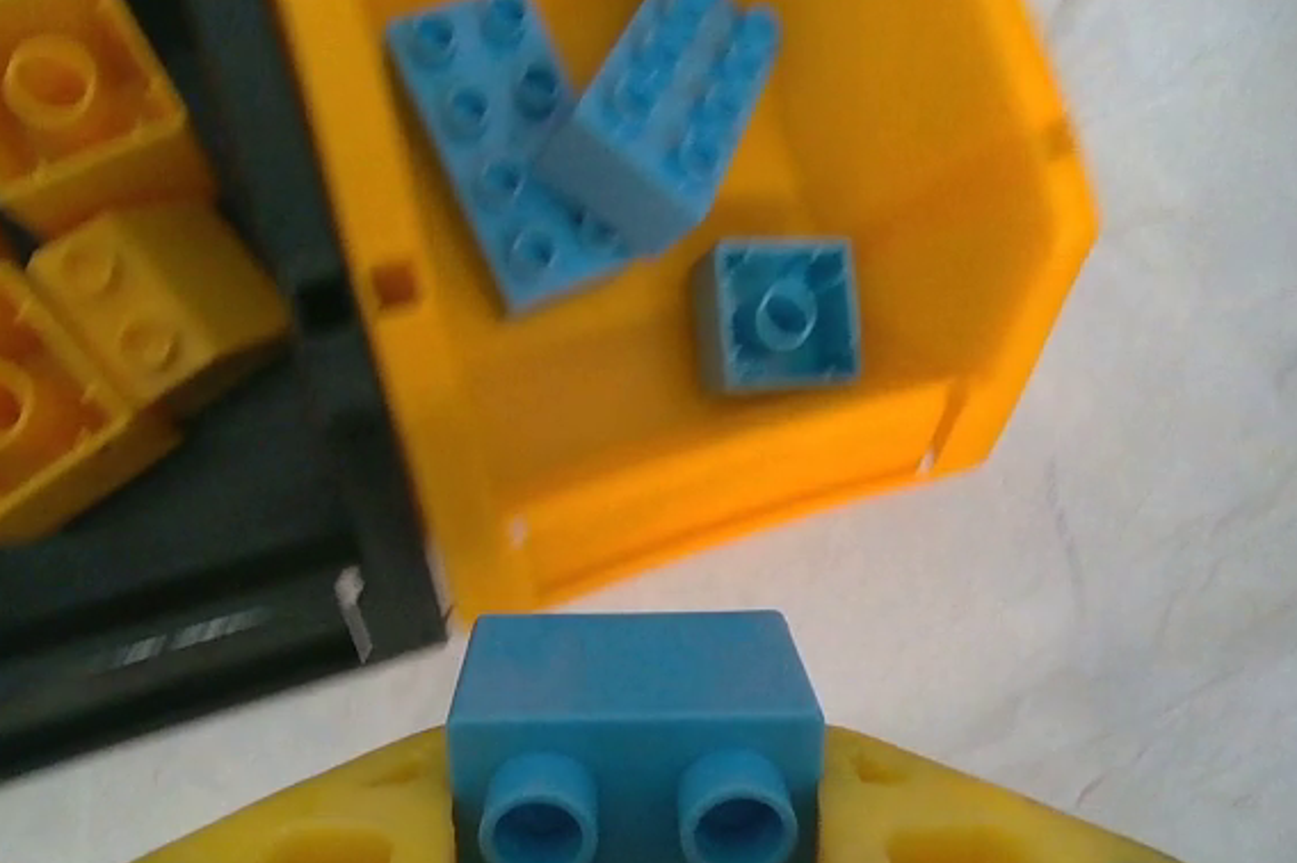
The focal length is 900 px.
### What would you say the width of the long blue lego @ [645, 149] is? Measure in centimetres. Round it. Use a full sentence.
Edge to edge, the long blue lego @ [645, 149] spans 3 cm.

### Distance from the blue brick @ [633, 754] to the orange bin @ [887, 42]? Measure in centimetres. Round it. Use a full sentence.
The real-world distance between the orange bin @ [887, 42] and the blue brick @ [633, 754] is approximately 16 cm.

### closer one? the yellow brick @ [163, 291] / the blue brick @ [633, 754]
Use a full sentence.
For the yellow brick @ [163, 291] versus the blue brick @ [633, 754], closer to the camera is the blue brick.

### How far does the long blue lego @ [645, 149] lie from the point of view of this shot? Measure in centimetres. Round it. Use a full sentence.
The distance from the camera to the long blue lego @ [645, 149] is 17 cm.

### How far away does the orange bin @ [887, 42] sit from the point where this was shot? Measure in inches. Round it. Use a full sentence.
Relative to the camera, the orange bin @ [887, 42] sits at a depth of 7 in.

